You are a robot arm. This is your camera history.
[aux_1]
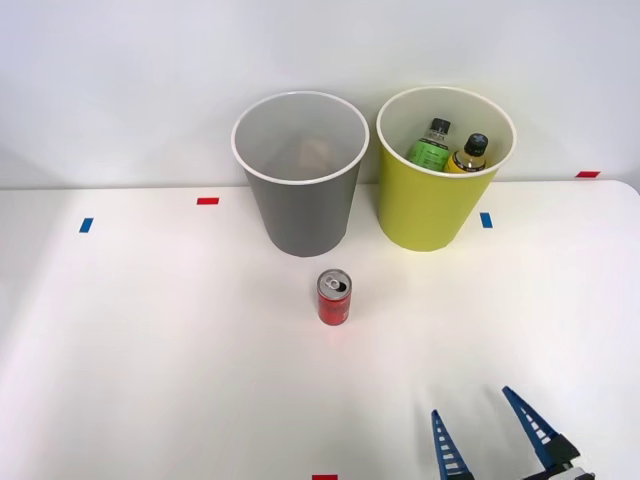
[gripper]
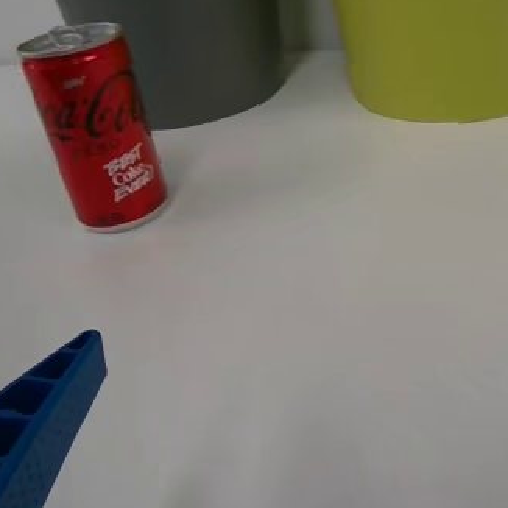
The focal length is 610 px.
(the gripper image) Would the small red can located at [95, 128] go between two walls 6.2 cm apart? yep
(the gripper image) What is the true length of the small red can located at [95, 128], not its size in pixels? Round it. That's around 11 cm.
